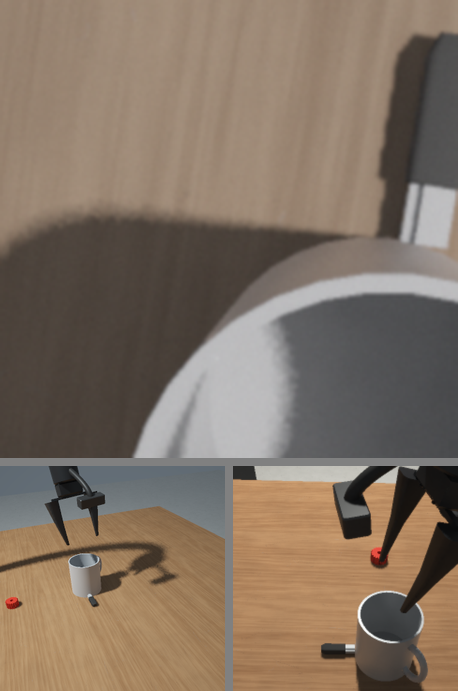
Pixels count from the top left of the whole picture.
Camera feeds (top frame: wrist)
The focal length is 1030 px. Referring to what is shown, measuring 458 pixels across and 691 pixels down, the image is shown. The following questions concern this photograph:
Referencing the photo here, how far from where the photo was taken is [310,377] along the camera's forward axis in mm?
270

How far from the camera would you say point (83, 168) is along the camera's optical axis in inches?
10.94

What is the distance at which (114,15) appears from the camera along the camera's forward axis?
27.5cm

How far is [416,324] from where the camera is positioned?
267 millimetres

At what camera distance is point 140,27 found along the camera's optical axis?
274 mm

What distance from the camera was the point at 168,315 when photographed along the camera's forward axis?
0.278 metres

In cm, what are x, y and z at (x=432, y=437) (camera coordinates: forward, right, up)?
(26.8, 5.4, -5.5)

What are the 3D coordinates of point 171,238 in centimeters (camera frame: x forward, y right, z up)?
(27.6, -1.5, -0.3)

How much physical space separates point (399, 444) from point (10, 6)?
154 mm

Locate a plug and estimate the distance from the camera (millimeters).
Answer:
[442,137], 255 millimeters

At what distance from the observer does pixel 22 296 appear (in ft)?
0.923

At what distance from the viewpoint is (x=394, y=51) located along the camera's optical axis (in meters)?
0.268
